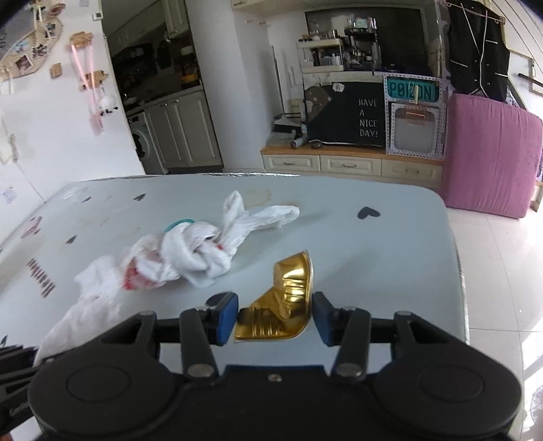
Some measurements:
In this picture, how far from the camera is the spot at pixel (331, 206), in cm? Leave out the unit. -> 31.2
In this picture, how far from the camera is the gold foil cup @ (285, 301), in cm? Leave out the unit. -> 13.1
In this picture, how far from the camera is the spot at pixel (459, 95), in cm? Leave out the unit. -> 103.2
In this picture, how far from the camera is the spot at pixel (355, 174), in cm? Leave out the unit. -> 185.2
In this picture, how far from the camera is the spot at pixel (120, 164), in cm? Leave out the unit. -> 101.1
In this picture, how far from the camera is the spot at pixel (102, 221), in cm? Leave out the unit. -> 40.9
